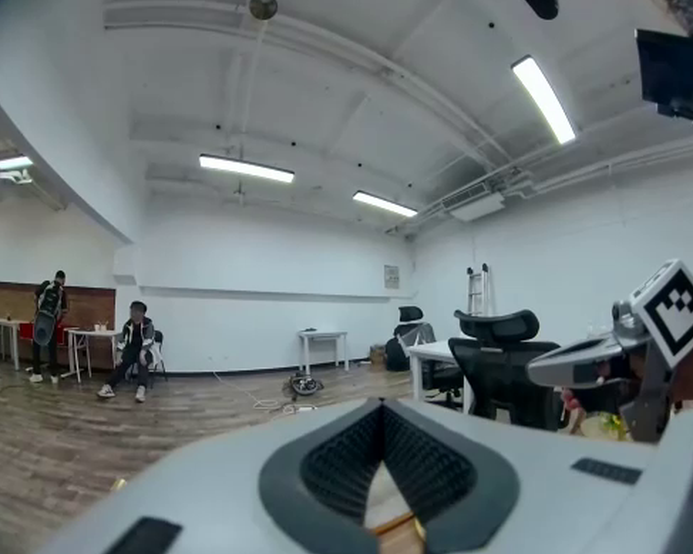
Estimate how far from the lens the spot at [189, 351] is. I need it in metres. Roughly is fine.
Approximately 3.24 m.
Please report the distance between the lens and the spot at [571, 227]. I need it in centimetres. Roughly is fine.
Approximately 218 cm.
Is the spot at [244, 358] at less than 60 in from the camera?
No.
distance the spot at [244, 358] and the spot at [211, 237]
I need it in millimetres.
Approximately 2196 mm.
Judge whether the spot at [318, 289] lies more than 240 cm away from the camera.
Yes.
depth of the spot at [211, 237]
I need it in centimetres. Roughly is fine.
Approximately 362 cm.
